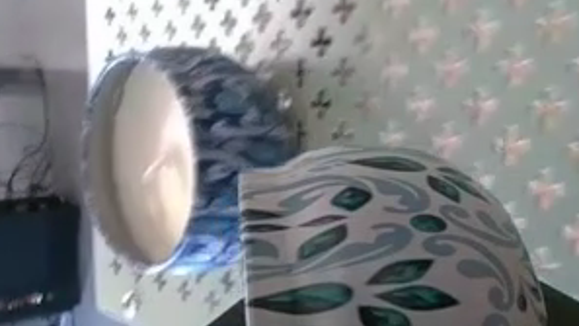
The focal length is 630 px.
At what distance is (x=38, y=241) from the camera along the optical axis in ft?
7.86

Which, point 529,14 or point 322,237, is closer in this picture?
point 322,237

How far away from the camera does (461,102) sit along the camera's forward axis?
133 mm

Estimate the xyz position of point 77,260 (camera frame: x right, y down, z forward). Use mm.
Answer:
(-800, 374, 2470)

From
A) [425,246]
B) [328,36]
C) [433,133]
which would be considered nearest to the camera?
[425,246]

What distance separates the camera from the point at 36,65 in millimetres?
2842

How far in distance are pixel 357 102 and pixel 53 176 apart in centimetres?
280.6

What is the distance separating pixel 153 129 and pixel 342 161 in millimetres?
95

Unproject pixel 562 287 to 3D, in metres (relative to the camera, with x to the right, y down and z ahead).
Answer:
(0.053, 0.024, 0.117)

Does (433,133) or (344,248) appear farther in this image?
(433,133)

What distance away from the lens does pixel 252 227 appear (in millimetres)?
76

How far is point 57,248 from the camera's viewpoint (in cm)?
243.0

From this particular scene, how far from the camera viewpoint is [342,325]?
67 millimetres

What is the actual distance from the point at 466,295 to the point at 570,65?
0.07 m

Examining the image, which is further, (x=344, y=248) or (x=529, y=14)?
(x=529, y=14)

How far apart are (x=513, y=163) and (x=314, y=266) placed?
70 millimetres

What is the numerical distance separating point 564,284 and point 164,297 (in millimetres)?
153

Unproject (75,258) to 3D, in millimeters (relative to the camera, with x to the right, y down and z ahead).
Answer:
(-806, 366, 2467)

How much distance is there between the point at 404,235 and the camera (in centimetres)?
7.1

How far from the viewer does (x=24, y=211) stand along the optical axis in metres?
2.36

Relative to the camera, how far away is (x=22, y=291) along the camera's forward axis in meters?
2.39

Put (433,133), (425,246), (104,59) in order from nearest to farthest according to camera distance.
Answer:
(425,246) < (433,133) < (104,59)

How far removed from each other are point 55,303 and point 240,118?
2.51m
